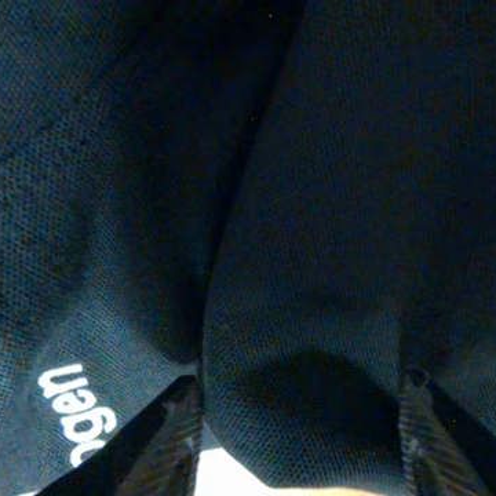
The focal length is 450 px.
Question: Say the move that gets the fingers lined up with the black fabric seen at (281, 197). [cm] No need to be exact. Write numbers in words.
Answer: Zero centimetres left / four centimetres up.

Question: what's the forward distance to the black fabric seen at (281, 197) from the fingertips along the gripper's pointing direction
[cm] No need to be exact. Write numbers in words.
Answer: Two centimetres.

